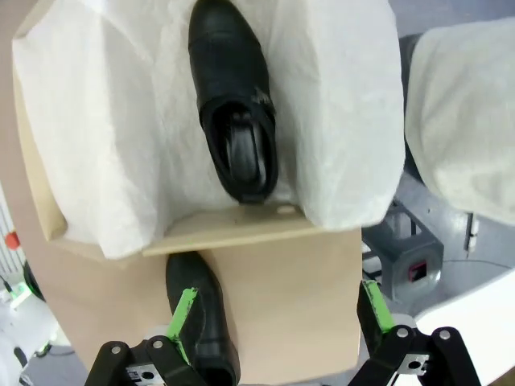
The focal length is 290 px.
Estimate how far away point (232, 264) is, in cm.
43.5
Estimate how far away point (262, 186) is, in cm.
32.1
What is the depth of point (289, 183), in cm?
38.7
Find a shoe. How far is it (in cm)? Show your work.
Position in the image: (229, 71)
Endpoints: (198, 107), (269, 94)
Size in the image = √((269 − 198)² + (107 − 94)²) = 72 px
Physical size ≈ 7.7 cm
Distance = focal length × physical size / size in the image = 290 × 7.7 / 72 = 31.0 cm
